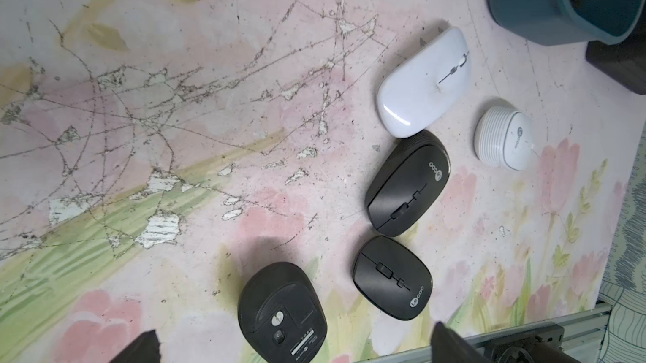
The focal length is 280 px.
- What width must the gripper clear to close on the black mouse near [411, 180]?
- The span of the black mouse near [411, 180] from edge to edge is 57 millimeters.
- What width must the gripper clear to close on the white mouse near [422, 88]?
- The span of the white mouse near [422, 88] from edge to edge is 56 millimeters.
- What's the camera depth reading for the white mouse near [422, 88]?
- Looking through the camera, the white mouse near [422, 88] is about 237 millimeters away.
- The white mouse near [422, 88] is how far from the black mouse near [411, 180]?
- The 3D distance between the black mouse near [411, 180] and the white mouse near [422, 88] comes to 72 millimeters.
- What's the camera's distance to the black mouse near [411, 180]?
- As far as I can tell, the black mouse near [411, 180] is 245 millimeters from the camera.
